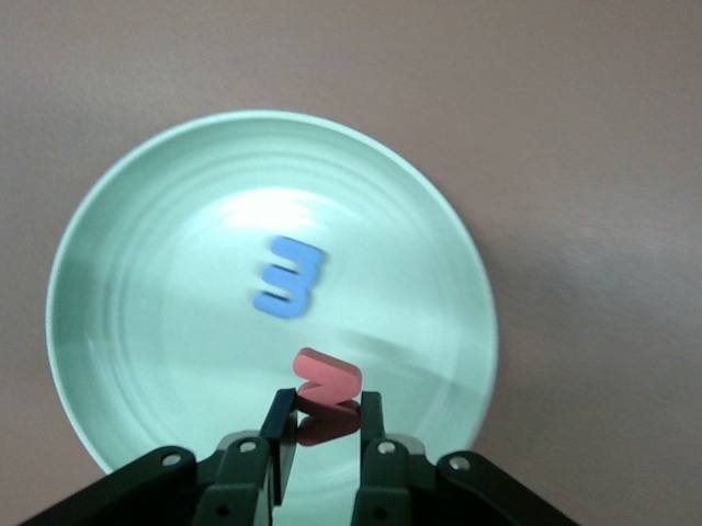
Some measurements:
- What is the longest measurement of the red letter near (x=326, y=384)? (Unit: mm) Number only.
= 31
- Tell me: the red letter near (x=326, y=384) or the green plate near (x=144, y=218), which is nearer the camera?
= red letter
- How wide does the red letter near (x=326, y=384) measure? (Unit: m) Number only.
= 0.021
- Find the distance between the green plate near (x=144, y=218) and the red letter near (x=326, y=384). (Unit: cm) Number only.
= 11.8
